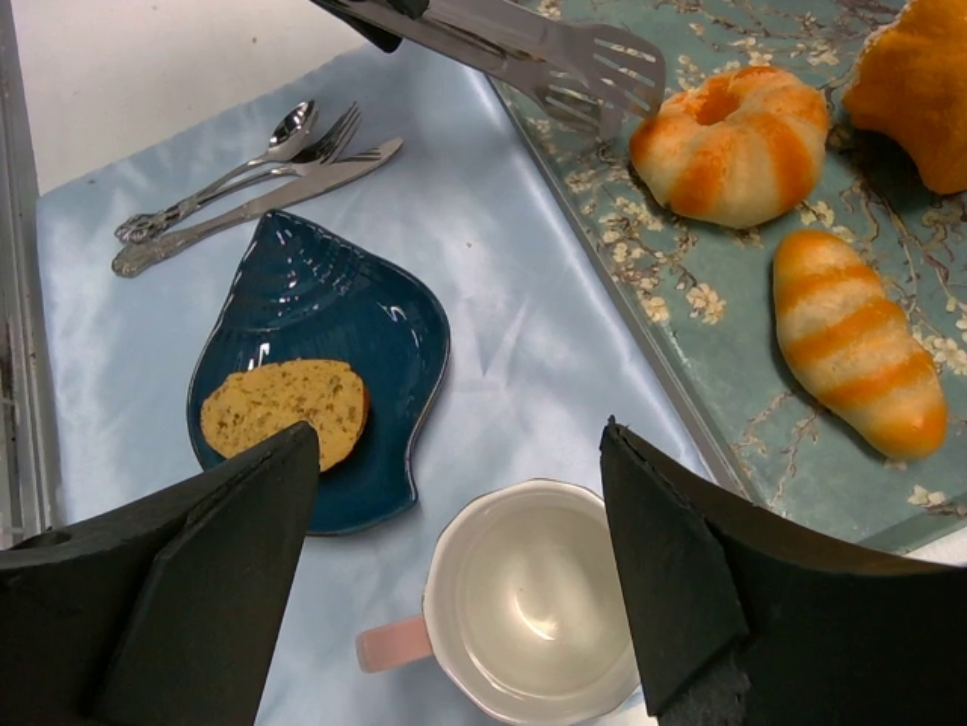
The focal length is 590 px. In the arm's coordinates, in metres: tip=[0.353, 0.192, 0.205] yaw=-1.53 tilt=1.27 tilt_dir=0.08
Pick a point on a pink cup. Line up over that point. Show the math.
Pink cup: pixel (538, 613)
Going straight down, the gripper lands at: (495, 493)
Error right in the picture ≈ 0.012 m
Error up in the picture ≈ -0.042 m
Picture right, in the arm's axes = (cos(yaw), sin(yaw)) = (cos(-1.53), sin(-1.53)) = (0.041, -0.999)
Picture up, in the arm's axes = (-sin(yaw), cos(yaw)) = (0.999, 0.041)
Move = error right × picture right + error up × picture up = 0.012 × (0.041, -0.999) + (-0.042) × (0.999, 0.041) = (-0.041, -0.014) m
New position = tip + move = (0.353, 0.192) + (-0.041, -0.014) = (0.312, 0.178) m
Length of the move = √((-0.041)² + (-0.014)²) = 0.043 m
Lined up to begin with (within 0.02 m)? 0.043 ≥ 0.02, so no
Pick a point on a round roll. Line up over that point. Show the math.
Round roll: pixel (733, 144)
Going straight down, the gripper lands at: (495, 493)
Error right in the picture ≈ 0.126 m
Error up in the picture ≈ 0.197 m
Picture right, in the arm's axes = (cos(yaw), sin(yaw)) = (cos(-1.53), sin(-1.53)) = (0.041, -0.999)
Picture up, in the arm's axes = (-sin(yaw), cos(yaw)) = (0.999, 0.041)
Move = error right × picture right + error up × picture up = 0.126 × (0.041, -0.999) + 0.197 × (0.999, 0.041) = (0.202, -0.118) m
New position = tip + move = (0.353, 0.192) + (0.202, -0.118) = (0.555, 0.074) m
Length of the move = √(0.202² + (-0.118)²) = 0.234 m
Lined up to begin with (within 0.02 m)? 0.234 ≥ 0.02, so no
